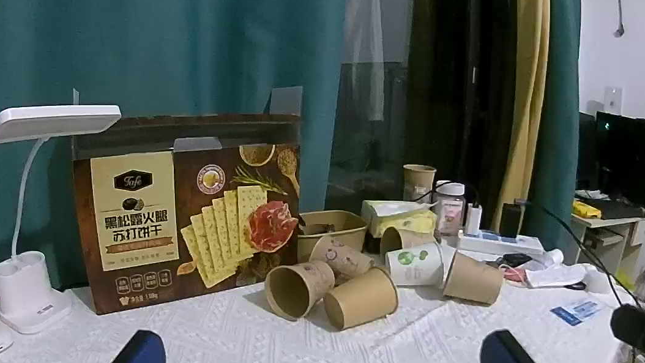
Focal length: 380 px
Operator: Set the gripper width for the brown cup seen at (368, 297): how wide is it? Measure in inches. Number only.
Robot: 2.3
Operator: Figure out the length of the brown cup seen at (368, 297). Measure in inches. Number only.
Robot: 3.6
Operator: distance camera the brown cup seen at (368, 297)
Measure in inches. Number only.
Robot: 18.2
